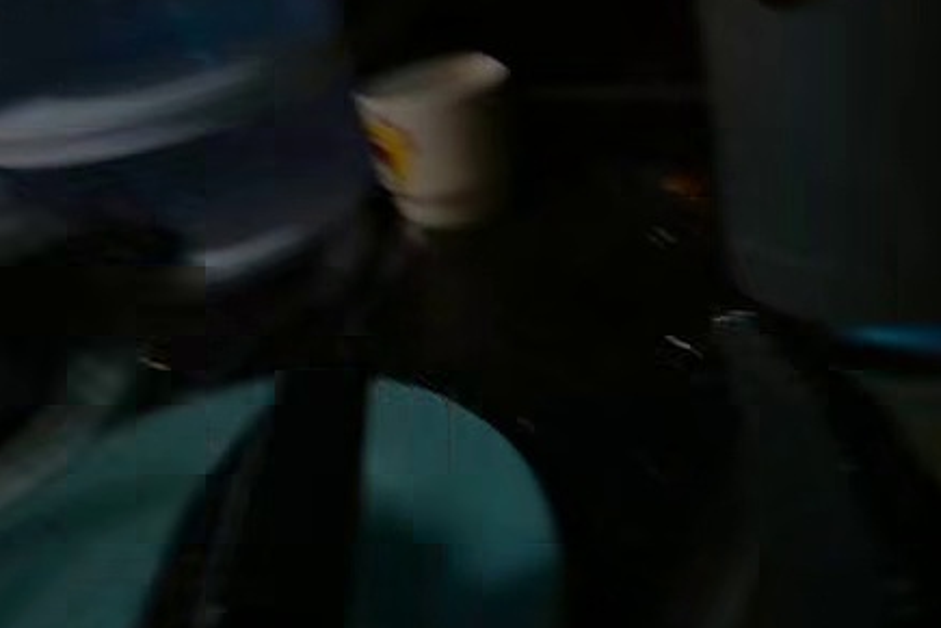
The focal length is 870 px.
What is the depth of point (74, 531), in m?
0.310
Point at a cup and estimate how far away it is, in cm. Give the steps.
Location: (431, 113)
Edges: (374, 164), (505, 126)
Size in pixels = sqrt((505 - 374)**2 + (164 - 126)**2) = 136 px
Actual size ~ 8.1 cm
Depth = focal length * actual size / size in pixels = 870 * 8.1 / 136 = 51.8 cm
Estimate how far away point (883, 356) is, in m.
0.371
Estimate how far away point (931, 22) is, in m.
0.303
